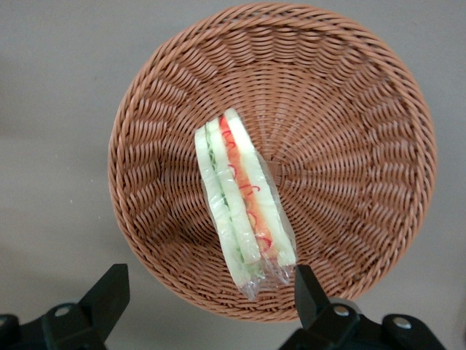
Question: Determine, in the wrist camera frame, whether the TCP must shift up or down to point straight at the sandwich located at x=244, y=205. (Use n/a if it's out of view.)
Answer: Up

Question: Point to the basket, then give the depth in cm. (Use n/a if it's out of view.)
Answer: x=349, y=109, 28 cm

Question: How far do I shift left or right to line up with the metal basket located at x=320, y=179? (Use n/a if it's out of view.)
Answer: n/a

